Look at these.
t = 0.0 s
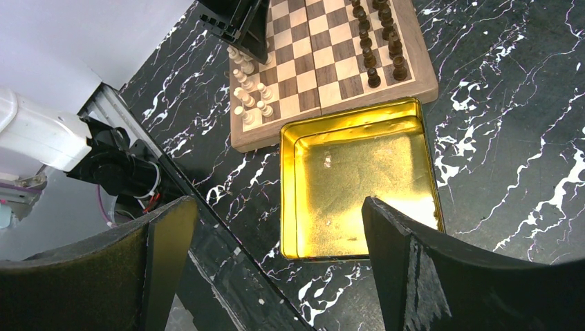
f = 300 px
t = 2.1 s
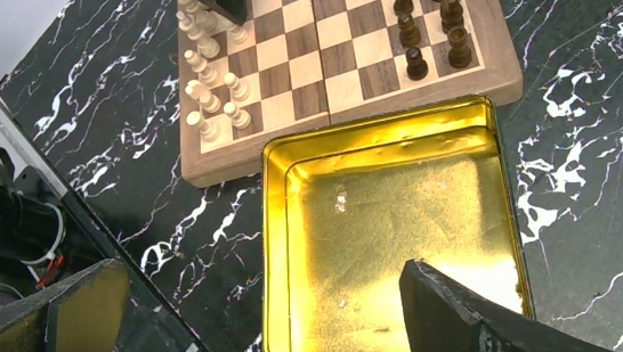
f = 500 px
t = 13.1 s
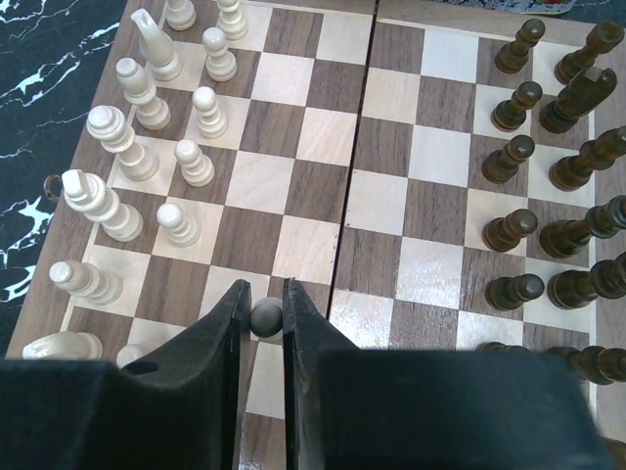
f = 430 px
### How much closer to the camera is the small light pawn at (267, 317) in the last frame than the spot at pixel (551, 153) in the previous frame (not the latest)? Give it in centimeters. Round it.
23 cm

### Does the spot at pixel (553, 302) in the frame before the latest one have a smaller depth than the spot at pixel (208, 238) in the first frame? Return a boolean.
true

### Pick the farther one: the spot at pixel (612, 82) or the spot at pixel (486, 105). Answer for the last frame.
the spot at pixel (486, 105)

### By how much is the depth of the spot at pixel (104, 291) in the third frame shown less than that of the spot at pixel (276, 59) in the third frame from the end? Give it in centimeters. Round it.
28 cm

